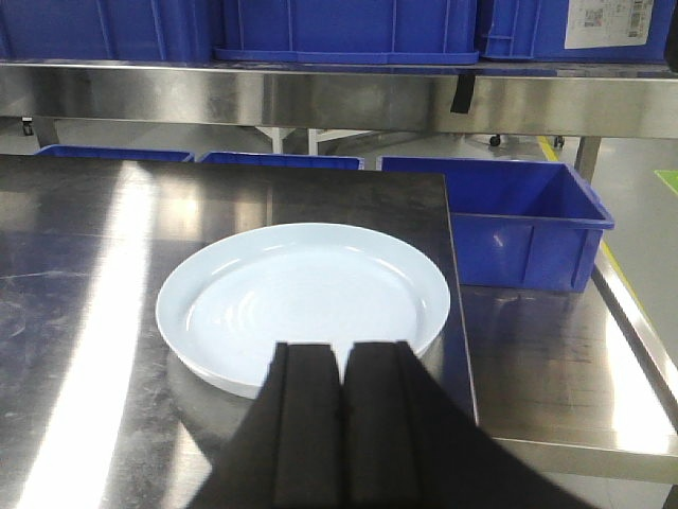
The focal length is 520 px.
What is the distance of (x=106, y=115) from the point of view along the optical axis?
23.21 inches

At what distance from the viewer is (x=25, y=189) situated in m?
0.538

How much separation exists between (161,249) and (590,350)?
0.791 metres

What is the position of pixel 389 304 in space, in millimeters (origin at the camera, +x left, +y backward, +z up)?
(-32, -347, -45)

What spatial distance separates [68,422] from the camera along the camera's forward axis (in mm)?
264

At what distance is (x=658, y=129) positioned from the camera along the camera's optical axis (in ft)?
1.708

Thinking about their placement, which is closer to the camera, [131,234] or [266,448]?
[266,448]

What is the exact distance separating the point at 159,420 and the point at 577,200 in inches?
44.17

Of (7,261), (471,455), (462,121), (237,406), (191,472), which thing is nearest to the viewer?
(471,455)

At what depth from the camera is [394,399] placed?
9.4 centimetres

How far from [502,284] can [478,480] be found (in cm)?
106.9

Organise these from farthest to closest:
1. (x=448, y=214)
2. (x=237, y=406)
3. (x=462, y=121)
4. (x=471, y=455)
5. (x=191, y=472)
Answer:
(x=462, y=121) → (x=448, y=214) → (x=237, y=406) → (x=191, y=472) → (x=471, y=455)

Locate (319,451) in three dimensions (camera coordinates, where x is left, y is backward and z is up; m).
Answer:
(0.003, -0.080, -0.033)

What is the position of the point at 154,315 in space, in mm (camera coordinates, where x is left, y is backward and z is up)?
(122, -343, -51)

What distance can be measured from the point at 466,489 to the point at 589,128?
1.754ft

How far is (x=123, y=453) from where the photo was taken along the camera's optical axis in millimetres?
248

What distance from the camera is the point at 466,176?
1324 mm

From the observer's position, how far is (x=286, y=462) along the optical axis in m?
0.078

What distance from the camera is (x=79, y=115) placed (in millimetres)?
594

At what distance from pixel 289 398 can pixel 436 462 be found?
0.030 m

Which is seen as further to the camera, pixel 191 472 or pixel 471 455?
pixel 191 472

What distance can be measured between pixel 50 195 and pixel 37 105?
5.59 inches

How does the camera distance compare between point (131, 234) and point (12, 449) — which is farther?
point (131, 234)
